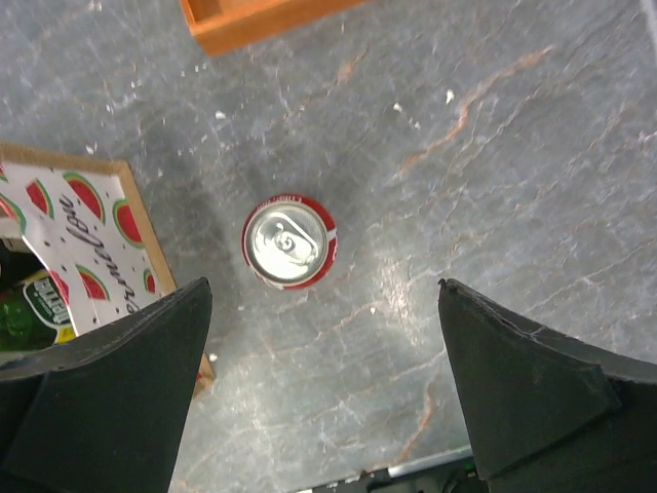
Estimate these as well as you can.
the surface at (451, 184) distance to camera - 14 inches
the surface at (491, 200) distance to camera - 14 inches
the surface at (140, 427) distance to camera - 4 inches
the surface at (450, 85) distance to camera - 14 inches
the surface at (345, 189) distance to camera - 14 inches
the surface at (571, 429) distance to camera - 3 inches
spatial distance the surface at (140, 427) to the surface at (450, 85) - 14 inches
